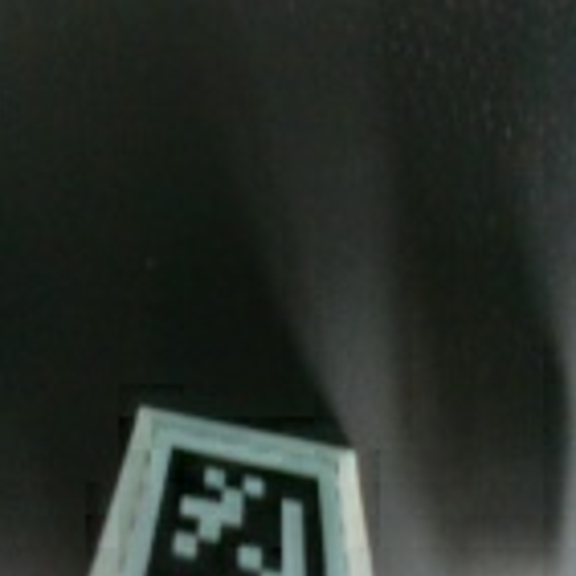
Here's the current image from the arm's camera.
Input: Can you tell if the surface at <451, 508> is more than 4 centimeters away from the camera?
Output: yes
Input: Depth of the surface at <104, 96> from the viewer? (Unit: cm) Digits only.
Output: 8.1
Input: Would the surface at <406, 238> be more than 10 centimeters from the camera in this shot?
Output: no
